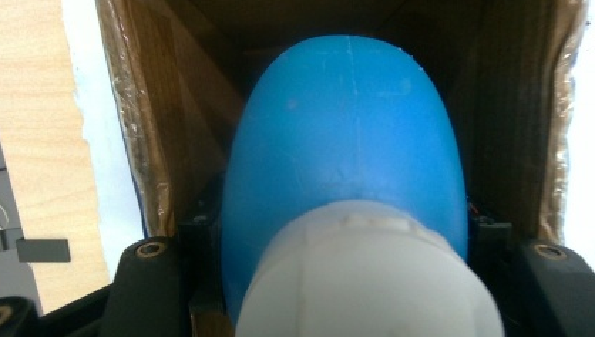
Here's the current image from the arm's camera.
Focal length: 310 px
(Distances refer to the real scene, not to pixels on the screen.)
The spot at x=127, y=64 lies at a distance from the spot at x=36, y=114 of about 25.3 cm.
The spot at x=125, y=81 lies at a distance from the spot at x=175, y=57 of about 2.6 cm.
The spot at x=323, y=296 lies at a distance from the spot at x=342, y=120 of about 4.0 cm.
